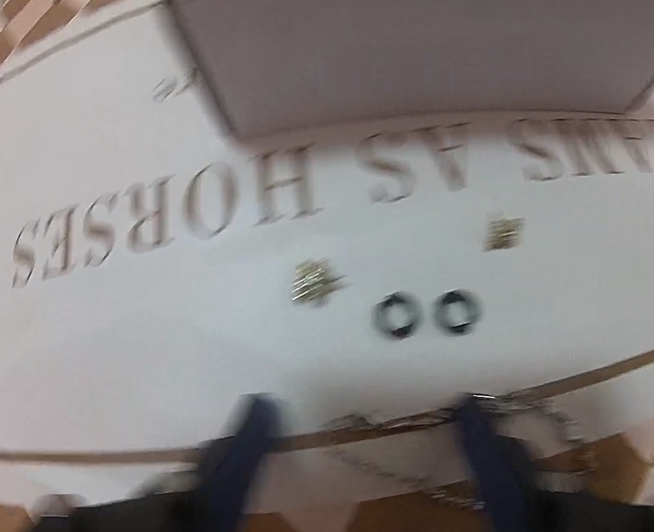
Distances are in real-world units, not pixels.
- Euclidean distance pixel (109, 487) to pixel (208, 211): 109 mm
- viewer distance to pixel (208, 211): 147 mm
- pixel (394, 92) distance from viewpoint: 136 mm
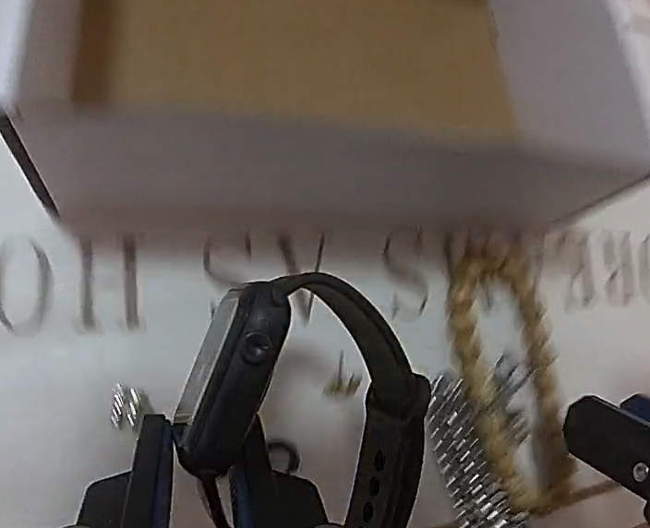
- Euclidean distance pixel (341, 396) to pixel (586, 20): 154 mm
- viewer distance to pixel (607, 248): 224 mm
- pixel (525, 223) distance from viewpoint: 200 mm
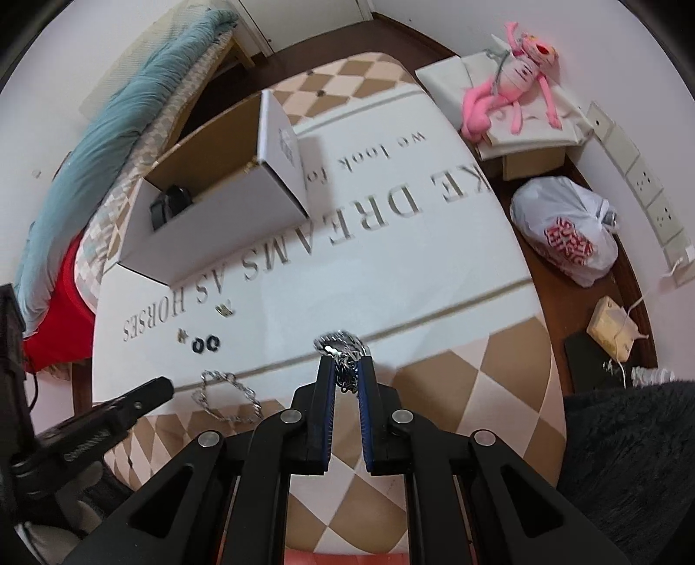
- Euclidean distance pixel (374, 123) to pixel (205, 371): 276 mm
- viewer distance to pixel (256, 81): 1308 mm
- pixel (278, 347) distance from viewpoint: 185 mm
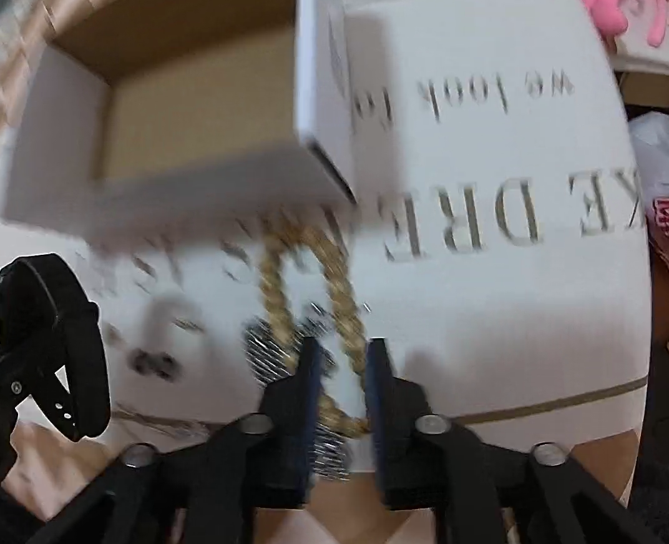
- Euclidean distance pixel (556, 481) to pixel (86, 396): 148 mm
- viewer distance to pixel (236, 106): 189 mm
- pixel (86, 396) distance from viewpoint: 118 mm
